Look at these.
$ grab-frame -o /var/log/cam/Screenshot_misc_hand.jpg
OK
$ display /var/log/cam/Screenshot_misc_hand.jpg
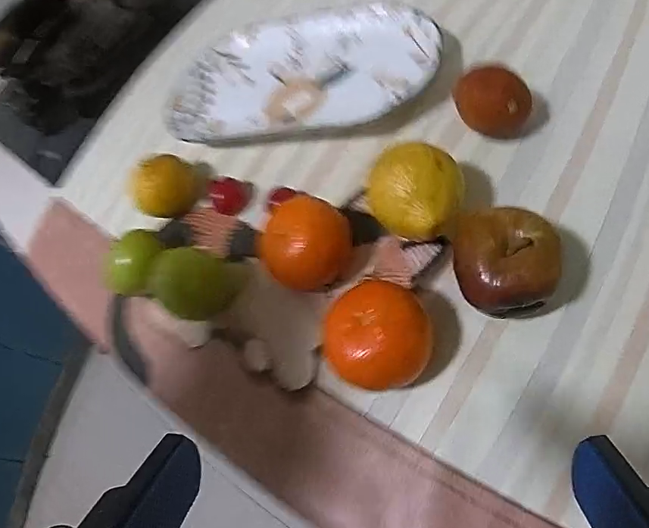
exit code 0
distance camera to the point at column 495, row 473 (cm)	23.9
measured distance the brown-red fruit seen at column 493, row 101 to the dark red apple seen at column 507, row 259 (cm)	12.4
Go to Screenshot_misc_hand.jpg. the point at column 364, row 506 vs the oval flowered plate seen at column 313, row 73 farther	oval flowered plate seen at column 313, row 73
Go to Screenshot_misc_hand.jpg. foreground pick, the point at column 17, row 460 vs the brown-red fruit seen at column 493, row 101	brown-red fruit seen at column 493, row 101
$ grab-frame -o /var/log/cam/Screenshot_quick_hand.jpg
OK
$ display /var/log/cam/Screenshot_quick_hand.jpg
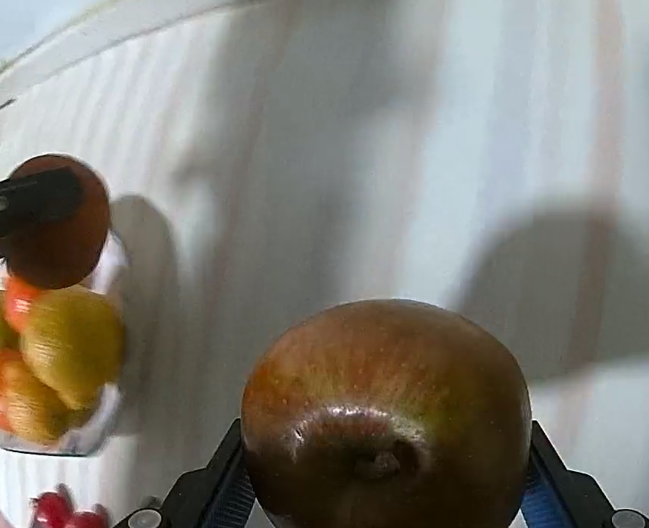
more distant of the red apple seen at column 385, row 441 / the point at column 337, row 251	point at column 337, row 251
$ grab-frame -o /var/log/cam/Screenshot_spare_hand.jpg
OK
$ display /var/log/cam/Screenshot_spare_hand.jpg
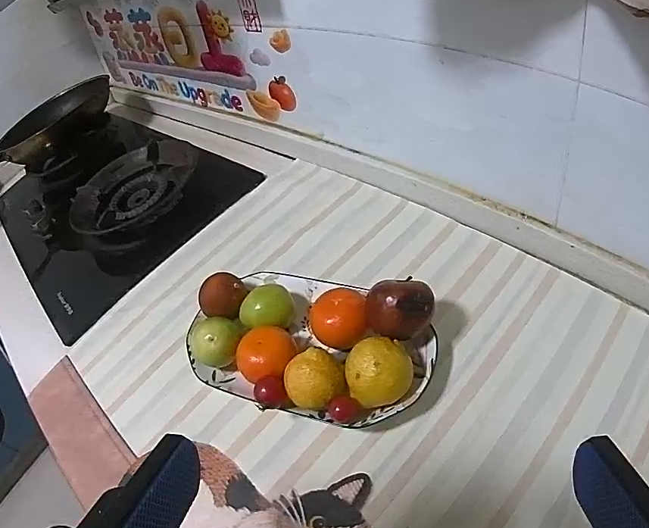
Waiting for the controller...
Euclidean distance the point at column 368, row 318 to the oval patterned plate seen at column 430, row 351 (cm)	6.9
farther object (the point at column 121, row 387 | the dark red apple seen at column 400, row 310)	point at column 121, row 387
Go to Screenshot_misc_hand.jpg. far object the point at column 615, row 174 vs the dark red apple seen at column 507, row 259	point at column 615, row 174
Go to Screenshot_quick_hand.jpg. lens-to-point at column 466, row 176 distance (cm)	19.4
